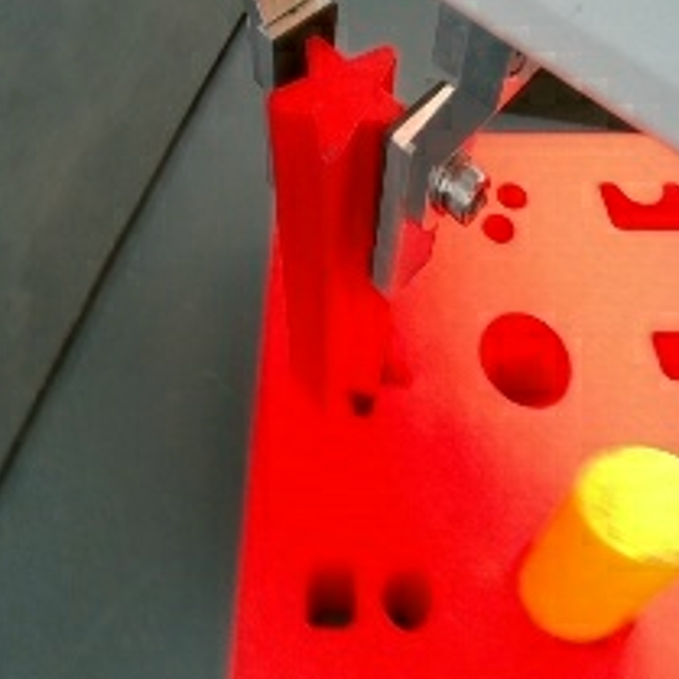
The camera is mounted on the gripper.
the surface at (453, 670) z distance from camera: 158 millimeters
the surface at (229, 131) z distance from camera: 364 millimeters
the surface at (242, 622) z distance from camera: 164 millimeters
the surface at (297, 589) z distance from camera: 169 millimeters
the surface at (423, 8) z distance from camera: 445 millimeters
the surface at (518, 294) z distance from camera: 227 millimeters
